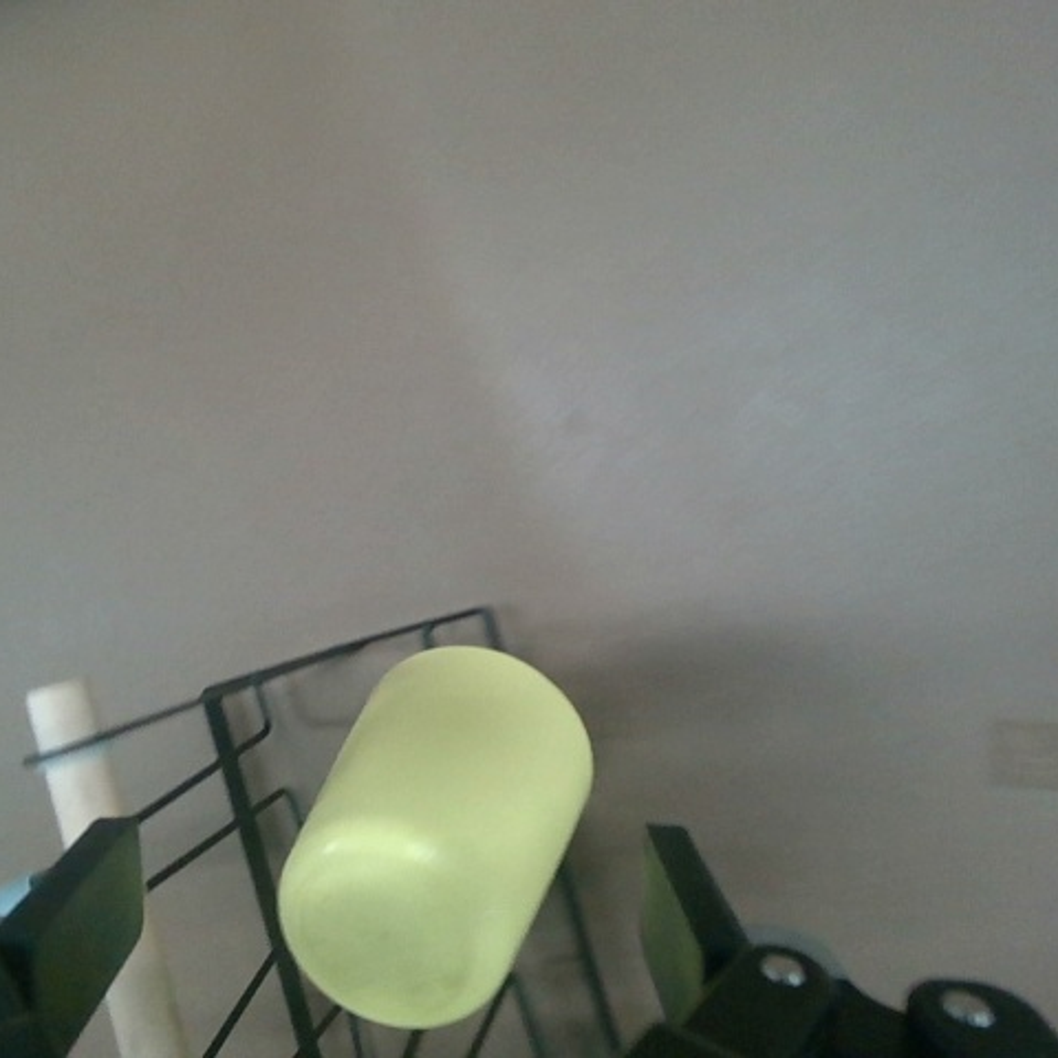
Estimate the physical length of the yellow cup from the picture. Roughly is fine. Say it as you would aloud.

three inches

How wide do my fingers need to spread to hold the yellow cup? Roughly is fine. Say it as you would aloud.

two inches

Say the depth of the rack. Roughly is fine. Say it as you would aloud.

fourteen inches

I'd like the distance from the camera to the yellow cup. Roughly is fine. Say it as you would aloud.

six inches

